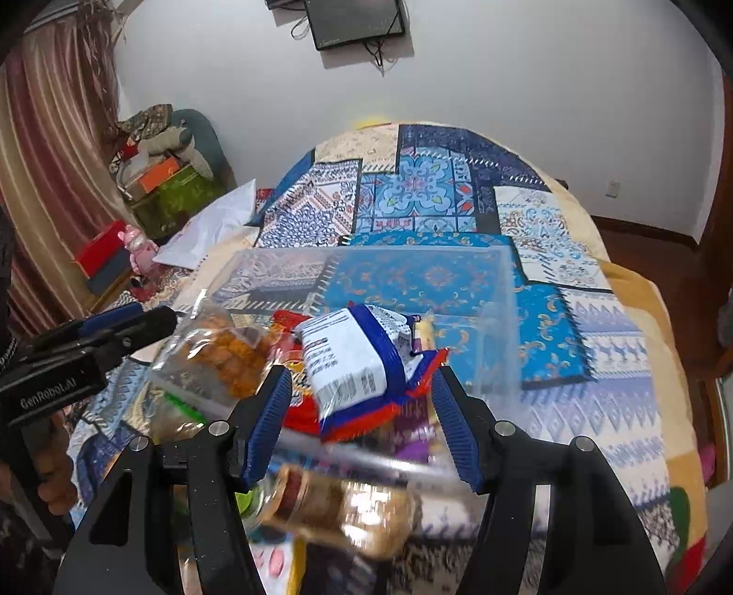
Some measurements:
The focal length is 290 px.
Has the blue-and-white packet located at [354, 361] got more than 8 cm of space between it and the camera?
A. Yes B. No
A
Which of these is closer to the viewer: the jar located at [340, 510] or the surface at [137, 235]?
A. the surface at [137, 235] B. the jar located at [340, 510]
B
